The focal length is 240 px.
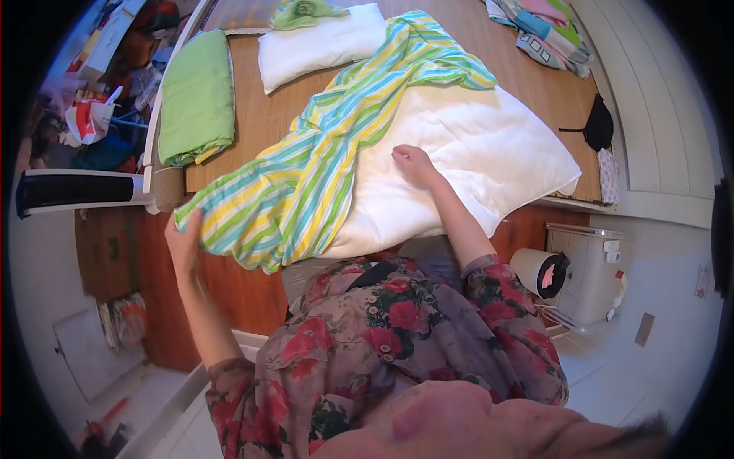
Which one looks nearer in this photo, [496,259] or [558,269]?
[496,259]

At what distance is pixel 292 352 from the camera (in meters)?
0.245

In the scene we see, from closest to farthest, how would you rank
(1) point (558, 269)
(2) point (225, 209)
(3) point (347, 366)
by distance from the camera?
(3) point (347, 366) < (2) point (225, 209) < (1) point (558, 269)

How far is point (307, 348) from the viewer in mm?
247

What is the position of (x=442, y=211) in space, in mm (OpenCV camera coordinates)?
(149, -56, 466)

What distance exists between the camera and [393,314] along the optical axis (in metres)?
0.310

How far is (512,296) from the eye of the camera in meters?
0.290

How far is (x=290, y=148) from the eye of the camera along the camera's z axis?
0.465m

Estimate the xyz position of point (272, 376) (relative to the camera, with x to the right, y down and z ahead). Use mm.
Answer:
(-113, 159, 221)

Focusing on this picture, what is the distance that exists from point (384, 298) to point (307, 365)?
0.473ft

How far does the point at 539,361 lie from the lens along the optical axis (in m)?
0.175

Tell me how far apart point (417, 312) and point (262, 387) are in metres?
0.219

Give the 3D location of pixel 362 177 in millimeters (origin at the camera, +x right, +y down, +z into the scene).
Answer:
(-20, -159, 597)

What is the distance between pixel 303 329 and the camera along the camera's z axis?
0.282 meters

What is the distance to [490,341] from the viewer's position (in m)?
0.218

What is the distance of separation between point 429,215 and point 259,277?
0.912 meters

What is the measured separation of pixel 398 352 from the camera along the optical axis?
25.8cm

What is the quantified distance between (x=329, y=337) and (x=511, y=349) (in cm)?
22.0

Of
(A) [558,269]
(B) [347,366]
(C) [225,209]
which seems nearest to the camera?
(B) [347,366]

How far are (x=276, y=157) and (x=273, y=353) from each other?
0.381 meters

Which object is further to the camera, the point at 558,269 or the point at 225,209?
the point at 558,269

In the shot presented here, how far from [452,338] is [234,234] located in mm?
367
